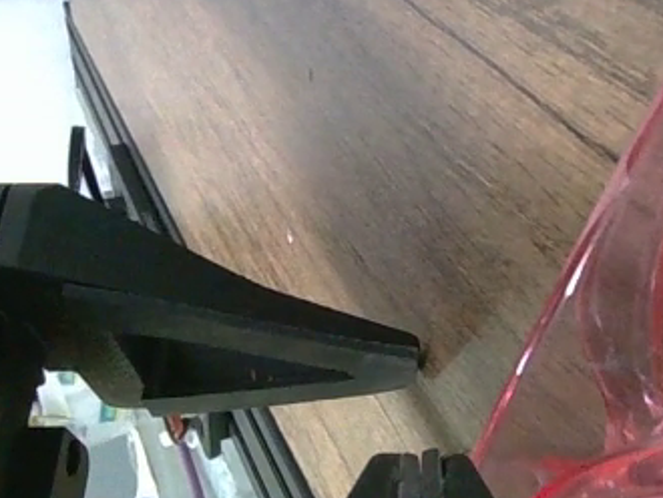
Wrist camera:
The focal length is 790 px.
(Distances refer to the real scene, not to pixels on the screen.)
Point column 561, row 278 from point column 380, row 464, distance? 4.0 cm.
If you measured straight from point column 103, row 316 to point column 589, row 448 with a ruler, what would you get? 8.6 cm.
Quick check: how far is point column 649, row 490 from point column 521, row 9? 6.7 cm.
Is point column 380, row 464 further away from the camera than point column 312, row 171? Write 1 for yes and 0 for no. 0
